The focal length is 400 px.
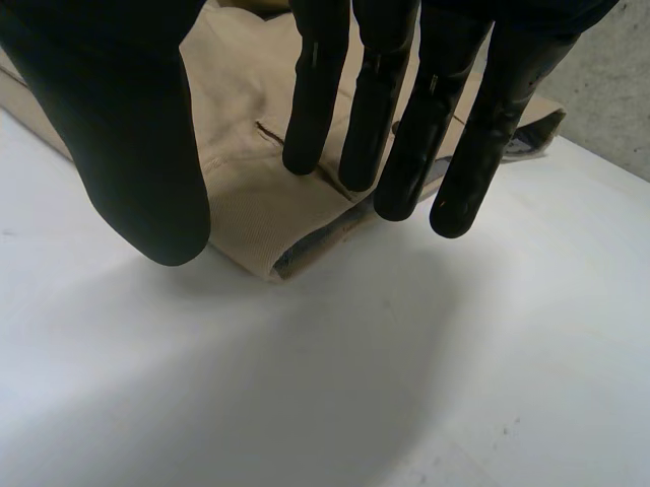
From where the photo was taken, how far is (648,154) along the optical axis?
48.1 cm

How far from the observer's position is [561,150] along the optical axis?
1.542 feet

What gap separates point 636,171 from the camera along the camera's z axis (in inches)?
19.41

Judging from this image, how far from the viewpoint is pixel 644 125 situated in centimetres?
47.8

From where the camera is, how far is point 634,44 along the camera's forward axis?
1.534ft

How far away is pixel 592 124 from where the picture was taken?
512 mm

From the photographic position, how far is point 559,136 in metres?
0.53

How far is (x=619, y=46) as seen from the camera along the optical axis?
0.48 metres

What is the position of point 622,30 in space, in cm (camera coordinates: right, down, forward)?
(35.8, -24.9, 47.2)

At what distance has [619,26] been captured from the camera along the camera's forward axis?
473 millimetres
